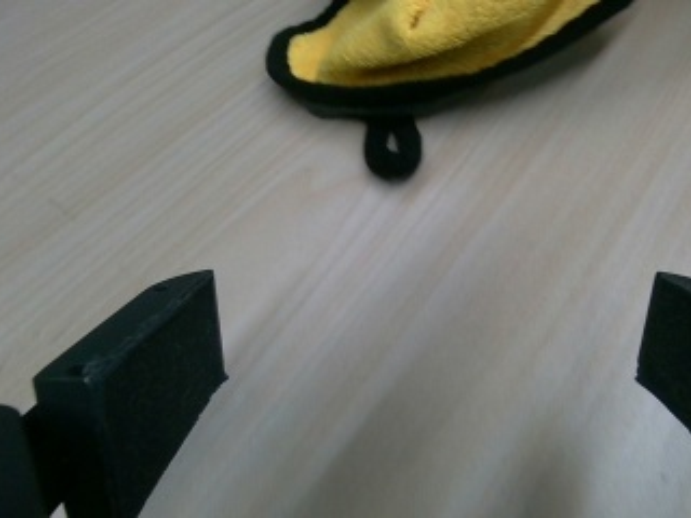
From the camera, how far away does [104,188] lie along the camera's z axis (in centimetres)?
19.7

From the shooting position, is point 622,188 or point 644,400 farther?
point 622,188

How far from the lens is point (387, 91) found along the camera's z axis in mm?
190

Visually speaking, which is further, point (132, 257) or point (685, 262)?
point (132, 257)

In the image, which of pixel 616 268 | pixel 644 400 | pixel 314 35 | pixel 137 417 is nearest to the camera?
pixel 137 417

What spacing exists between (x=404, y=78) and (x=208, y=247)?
0.102 meters

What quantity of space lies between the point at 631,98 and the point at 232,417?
191 mm

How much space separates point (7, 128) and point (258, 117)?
11.8 cm

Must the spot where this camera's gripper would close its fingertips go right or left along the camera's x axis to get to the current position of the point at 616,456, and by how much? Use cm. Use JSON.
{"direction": "right", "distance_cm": 5.0}

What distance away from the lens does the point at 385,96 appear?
190 millimetres

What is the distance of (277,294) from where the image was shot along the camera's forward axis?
15.8 cm

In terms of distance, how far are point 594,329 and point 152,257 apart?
0.492 ft

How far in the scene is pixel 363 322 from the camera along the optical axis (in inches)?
5.80

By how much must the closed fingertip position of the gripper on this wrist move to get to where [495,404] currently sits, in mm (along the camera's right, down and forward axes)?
(22, 33, 16)

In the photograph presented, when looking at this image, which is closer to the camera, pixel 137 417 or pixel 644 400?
pixel 137 417

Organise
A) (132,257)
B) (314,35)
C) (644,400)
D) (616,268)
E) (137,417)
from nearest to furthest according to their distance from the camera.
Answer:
(137,417) → (644,400) → (616,268) → (132,257) → (314,35)

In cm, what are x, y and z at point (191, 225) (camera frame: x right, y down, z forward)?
(-5.7, -1.2, 17.9)

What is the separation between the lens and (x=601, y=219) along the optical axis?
153 mm

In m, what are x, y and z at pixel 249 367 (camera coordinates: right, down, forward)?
(-0.029, 0.033, 0.145)

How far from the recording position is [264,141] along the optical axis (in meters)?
0.197

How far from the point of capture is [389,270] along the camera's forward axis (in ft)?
0.511

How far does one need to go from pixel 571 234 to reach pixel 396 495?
0.099 metres

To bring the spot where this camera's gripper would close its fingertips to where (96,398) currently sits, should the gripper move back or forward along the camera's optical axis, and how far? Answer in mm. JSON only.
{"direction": "back", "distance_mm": 51}

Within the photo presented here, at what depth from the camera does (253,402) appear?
0.457 feet

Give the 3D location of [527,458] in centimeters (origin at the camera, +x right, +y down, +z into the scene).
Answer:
(4.8, 5.3, 11.9)

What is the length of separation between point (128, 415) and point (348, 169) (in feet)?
0.435

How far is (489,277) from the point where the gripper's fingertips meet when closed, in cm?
4.5
